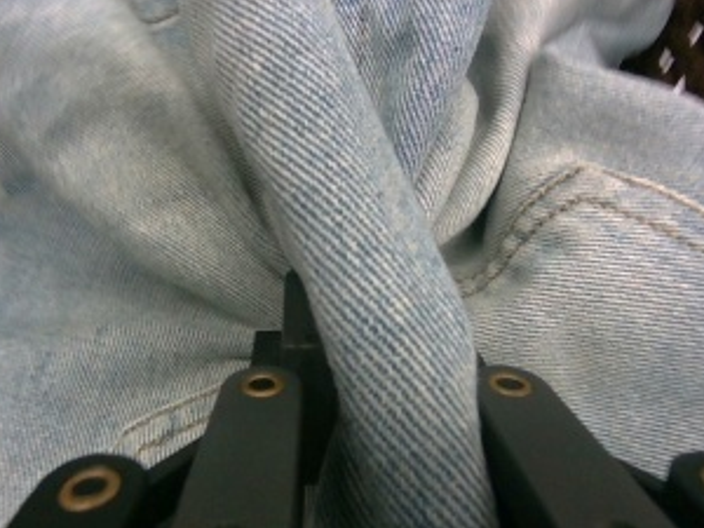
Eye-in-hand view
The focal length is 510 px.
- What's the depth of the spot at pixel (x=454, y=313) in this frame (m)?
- 0.074 m
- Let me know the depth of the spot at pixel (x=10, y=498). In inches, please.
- 4.3 in
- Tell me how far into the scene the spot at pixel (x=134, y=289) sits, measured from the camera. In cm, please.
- 14.3 cm
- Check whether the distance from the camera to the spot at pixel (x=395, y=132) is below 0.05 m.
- No
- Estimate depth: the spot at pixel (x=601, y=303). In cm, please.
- 11.5 cm
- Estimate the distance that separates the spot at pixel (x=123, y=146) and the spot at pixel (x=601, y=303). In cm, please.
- 11.3 cm
